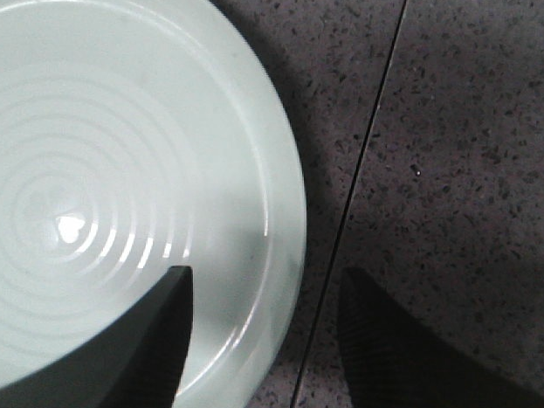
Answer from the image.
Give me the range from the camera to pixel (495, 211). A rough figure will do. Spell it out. fifteen centimetres
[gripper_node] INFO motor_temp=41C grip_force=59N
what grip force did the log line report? The log reported a grip force of 59 N.
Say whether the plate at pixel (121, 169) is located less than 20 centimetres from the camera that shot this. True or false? true
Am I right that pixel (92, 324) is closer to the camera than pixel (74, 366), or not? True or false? false
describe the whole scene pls A pale, greenish-white plate with concentric rings sits on the left, partly cut off by the frame. The surface under it is dark and speckled, with a thin black line running across it. Two dark, blurry gripper fingers poke in from the bottom.
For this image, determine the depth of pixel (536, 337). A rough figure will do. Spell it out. fifteen centimetres
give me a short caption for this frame Pale plate on a dark speckled surface
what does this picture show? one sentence A wrist or gripper camera view of a light, ringed plate on a dark speckled surface, with two dark gripper fingers at the bottom edge.
